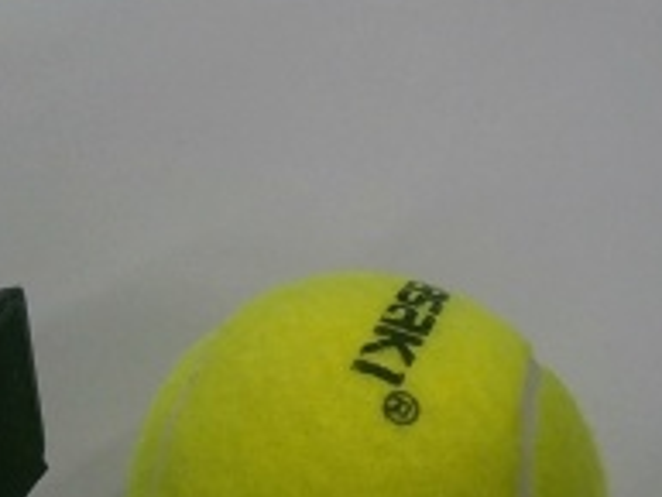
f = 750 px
**Question:** What is the distance between the camera and the tennis ball near (368, 495)?
**Answer:** Around 2.9 inches.

**Question:** the depth at the point at (207, 200)?
**Answer:** Around 6.4 inches.

**Question:** Tell me how far into the scene the point at (169, 293) sits, measured from the camera.
**Answer:** Around 5.9 inches.

**Question:** Distance of the point at (306, 251) from the lens?
**Answer:** Around 6.4 inches.

**Question:** I'm trying to tell which is farther from the camera, the point at (372, 419) or the point at (608, 461).
**Answer:** The point at (608, 461).

**Question:** Camera-to-point at (317, 286) range?
**Answer:** Around 3.8 inches.

**Question:** How much distance separates the camera from the point at (505, 149)?
**Answer:** Around 7.5 inches.

